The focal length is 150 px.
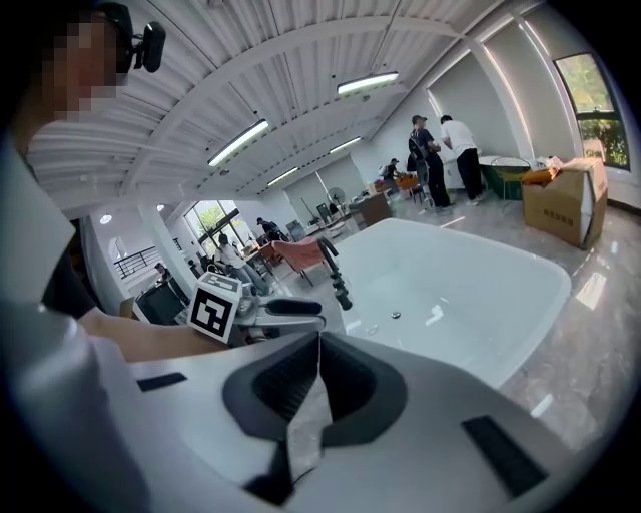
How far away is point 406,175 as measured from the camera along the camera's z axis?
4478mm

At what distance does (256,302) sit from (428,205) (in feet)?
12.284

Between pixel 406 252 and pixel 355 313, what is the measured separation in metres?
0.940

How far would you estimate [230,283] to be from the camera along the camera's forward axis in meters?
0.224

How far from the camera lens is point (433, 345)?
652 millimetres

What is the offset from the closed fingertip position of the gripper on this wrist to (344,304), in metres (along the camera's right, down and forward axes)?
(0.094, 0.139, 0.505)

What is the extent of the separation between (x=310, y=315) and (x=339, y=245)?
1.337 meters

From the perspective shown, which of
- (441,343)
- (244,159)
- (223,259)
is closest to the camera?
(441,343)

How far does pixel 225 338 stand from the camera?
0.167 m

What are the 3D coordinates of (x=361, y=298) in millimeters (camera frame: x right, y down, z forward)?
(349, 368, 1343)

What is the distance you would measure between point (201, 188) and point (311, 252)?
3.306 metres

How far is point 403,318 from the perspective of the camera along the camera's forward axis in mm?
924

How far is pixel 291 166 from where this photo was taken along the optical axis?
446.9 cm

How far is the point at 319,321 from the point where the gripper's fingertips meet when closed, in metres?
0.118

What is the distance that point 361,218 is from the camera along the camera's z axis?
245.0 centimetres

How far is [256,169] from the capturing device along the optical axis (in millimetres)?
3788

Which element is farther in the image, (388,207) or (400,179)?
(400,179)

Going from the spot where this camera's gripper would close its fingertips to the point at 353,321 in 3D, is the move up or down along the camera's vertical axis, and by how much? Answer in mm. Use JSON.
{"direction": "down", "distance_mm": 190}

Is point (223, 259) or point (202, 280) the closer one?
point (202, 280)

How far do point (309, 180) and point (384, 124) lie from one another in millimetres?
3272

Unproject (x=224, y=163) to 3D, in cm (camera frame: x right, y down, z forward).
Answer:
(-216.4, -208.1, 266.3)

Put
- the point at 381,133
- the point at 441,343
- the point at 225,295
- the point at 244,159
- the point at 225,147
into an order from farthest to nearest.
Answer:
the point at 381,133, the point at 244,159, the point at 225,147, the point at 441,343, the point at 225,295

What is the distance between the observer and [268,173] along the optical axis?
4485mm

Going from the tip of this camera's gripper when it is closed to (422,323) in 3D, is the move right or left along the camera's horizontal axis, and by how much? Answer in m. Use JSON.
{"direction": "right", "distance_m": 0.630}

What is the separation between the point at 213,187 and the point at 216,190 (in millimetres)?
247

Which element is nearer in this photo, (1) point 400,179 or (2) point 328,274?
(2) point 328,274

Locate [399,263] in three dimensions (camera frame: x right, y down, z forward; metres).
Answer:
(0.761, 0.048, 1.420)
